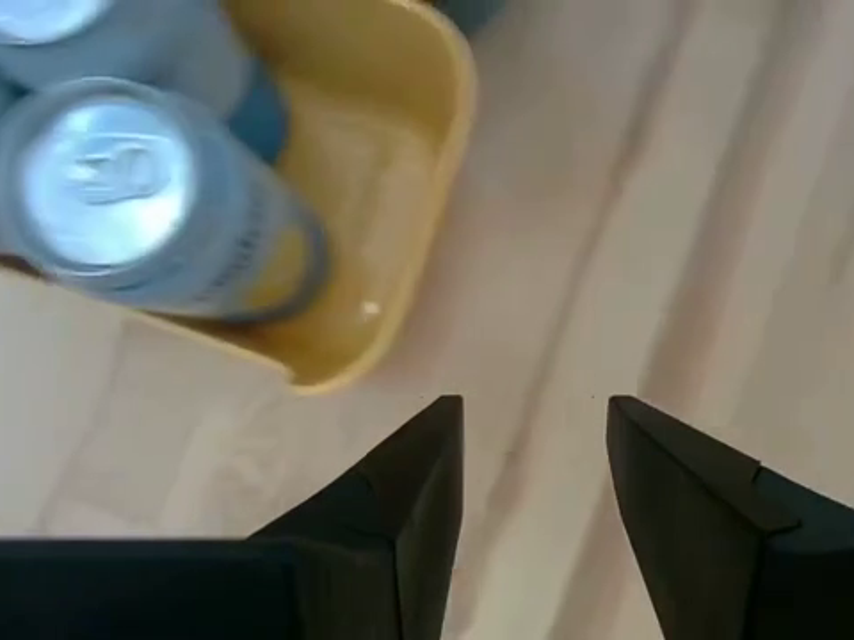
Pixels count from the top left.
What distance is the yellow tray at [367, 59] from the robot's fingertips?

7.7 inches

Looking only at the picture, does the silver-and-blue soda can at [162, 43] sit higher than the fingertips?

yes

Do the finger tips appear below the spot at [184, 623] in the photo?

no

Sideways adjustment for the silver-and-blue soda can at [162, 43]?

left: 4.2 inches

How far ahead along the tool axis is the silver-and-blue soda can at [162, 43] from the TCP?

3.6 inches

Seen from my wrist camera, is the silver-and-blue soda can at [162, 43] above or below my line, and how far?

up: 3.0 inches

